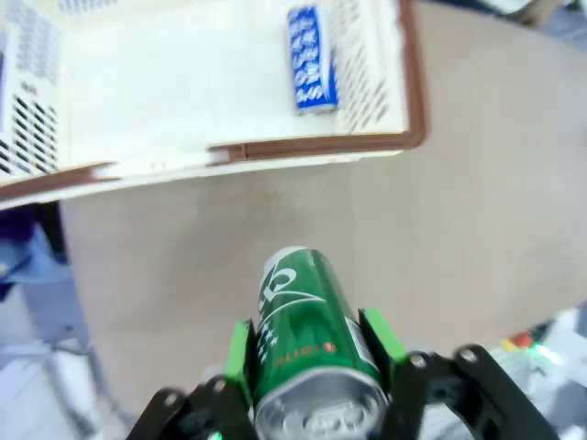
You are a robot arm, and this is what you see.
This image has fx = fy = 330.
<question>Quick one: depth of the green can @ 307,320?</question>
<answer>Close to 12.6 cm.</answer>
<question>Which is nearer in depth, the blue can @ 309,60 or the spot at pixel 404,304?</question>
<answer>The blue can @ 309,60 is in front.</answer>
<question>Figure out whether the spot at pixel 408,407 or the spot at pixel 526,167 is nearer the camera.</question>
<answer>I'd say the spot at pixel 408,407.</answer>
